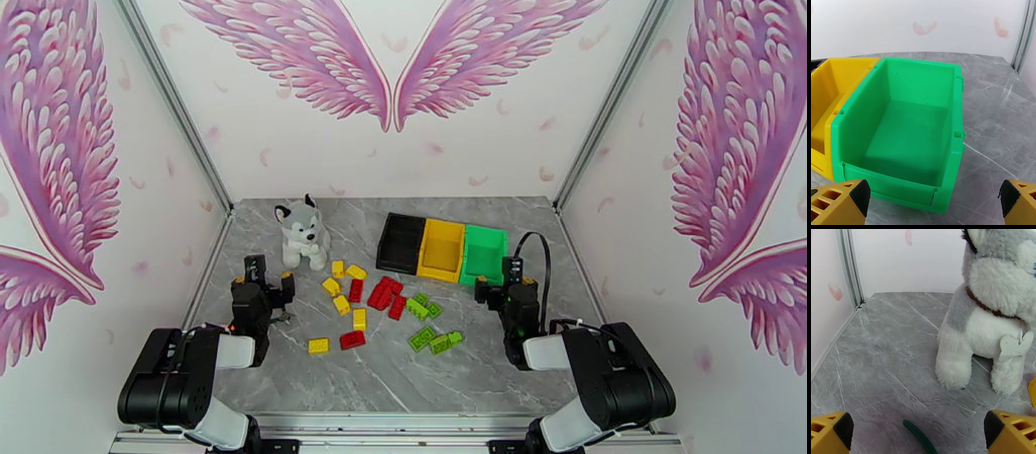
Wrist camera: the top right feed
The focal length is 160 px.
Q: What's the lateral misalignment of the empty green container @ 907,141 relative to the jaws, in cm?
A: Should be 3.7 cm to the left.
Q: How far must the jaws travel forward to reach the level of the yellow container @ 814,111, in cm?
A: Roughly 12.6 cm ahead of the tips.
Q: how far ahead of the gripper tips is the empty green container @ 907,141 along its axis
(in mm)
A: Estimated 111 mm.
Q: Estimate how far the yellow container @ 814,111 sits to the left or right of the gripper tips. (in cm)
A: 20.4 cm to the left or so.
